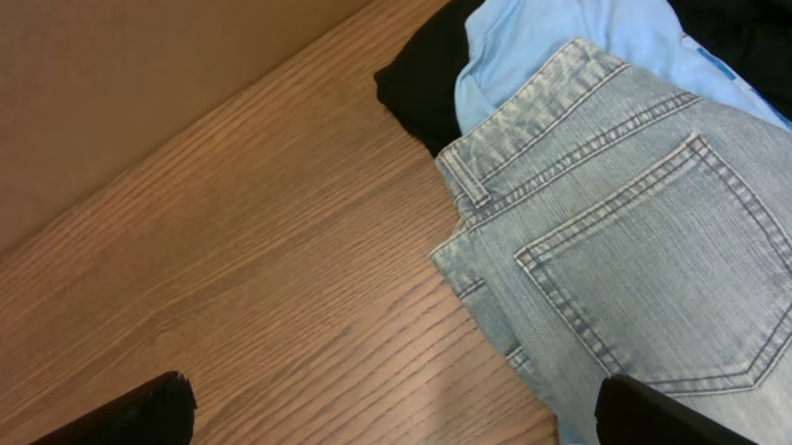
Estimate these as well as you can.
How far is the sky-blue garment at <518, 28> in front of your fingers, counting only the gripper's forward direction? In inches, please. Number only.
11.0
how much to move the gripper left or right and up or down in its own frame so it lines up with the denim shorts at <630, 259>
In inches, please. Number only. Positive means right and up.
+5.5, -1.8
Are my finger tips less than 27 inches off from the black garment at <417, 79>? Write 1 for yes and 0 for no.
1
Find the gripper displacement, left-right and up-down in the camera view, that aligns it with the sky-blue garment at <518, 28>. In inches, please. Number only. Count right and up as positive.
+3.5, +3.2
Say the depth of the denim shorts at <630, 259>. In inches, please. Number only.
10.1
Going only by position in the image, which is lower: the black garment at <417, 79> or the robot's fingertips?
the robot's fingertips
